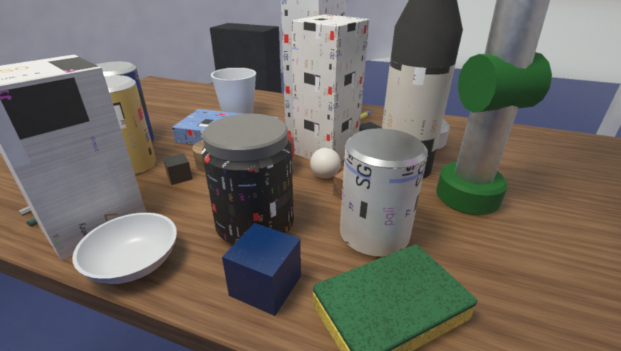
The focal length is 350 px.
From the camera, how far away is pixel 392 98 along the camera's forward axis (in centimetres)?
42.6

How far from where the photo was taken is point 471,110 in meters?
0.358

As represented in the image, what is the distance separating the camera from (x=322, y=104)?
0.454 meters

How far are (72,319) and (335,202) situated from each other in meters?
1.369

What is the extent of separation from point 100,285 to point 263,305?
0.154m

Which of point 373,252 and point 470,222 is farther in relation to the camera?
point 470,222

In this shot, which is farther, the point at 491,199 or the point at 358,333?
the point at 491,199

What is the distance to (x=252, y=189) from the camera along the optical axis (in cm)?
31.2

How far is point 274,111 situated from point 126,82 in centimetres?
29.6

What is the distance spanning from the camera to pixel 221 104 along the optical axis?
613 mm

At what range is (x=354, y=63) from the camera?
448mm

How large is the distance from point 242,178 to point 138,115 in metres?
0.228

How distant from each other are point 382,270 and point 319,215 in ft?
0.394

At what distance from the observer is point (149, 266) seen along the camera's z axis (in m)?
0.298

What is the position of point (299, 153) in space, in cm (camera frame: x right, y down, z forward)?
(-1.7, -3.3, 52.1)

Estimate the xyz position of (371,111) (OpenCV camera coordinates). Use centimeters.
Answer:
(12.0, -12.6, 67.9)

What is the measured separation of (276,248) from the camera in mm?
288

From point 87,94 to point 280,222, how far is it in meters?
0.208

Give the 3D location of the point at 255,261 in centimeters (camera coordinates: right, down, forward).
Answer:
(-4.4, 6.9, 27.5)

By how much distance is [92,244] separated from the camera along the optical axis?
13.05 inches

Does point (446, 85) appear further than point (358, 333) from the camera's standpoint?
Yes
